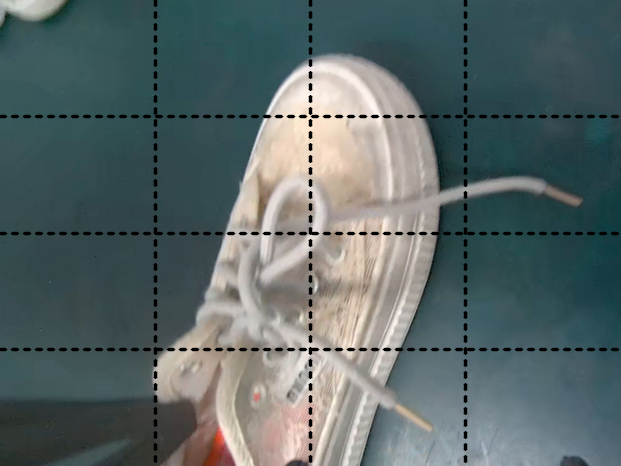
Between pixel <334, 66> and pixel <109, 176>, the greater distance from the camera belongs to pixel <109, 176>.
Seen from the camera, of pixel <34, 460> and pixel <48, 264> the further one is pixel <48, 264>.
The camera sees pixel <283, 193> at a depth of 20 cm.
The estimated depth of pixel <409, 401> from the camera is 21 cm.
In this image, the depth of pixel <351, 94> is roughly 20 cm.
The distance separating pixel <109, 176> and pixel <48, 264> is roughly 8 cm.
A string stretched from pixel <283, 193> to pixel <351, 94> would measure 5 cm.
